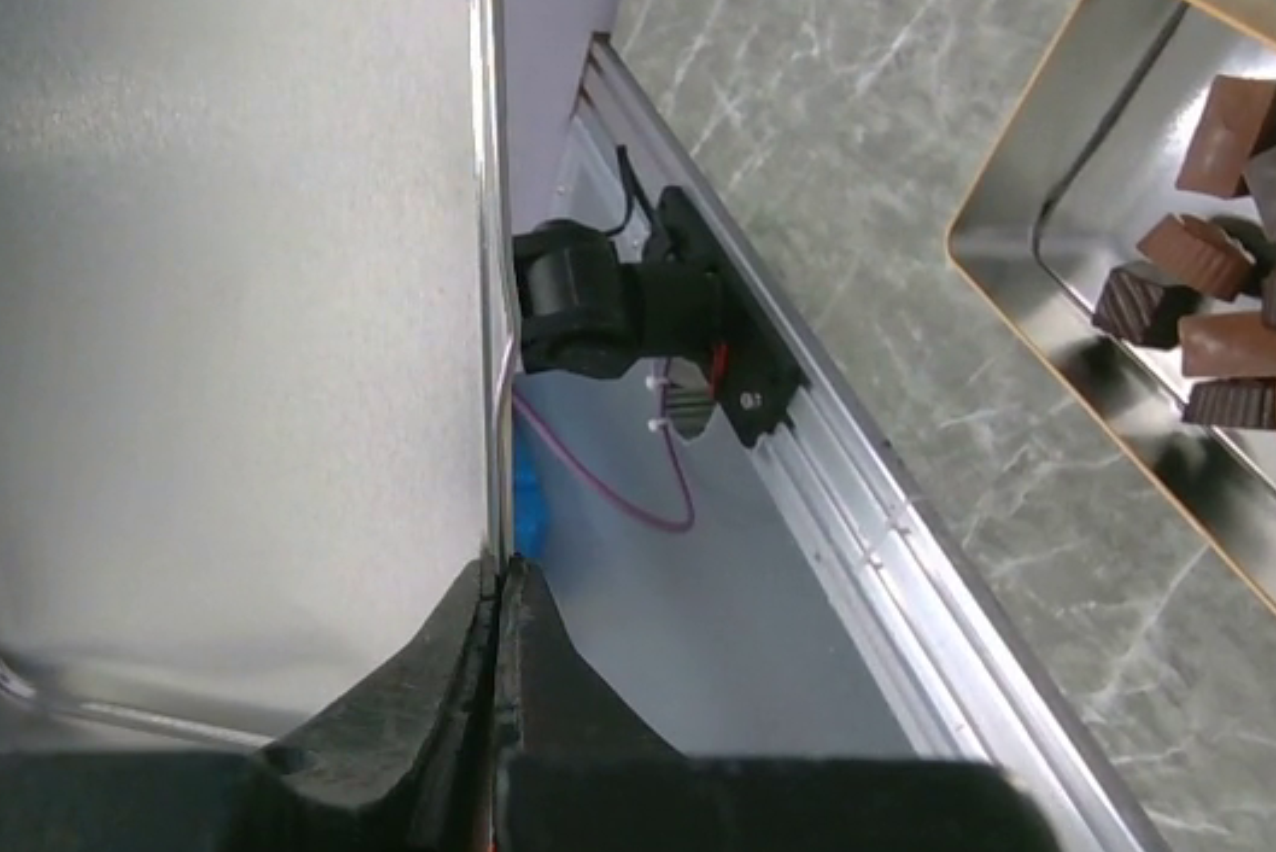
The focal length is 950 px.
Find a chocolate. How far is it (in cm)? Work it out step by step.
Location: (1192, 249)
Endpoints: (1156, 225), (1245, 284)
Apparent size = √((1245 − 1156)² + (284 − 225)²) = 107 px
Real size ≈ 3.3 cm
Depth = focal length × real size ÷ apparent size = 950 × 3.3 ÷ 107 = 29.3 cm
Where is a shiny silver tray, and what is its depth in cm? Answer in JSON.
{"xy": [1077, 182], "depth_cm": 37.0}
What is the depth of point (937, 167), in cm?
44.1
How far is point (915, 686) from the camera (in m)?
0.481
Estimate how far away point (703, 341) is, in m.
0.613
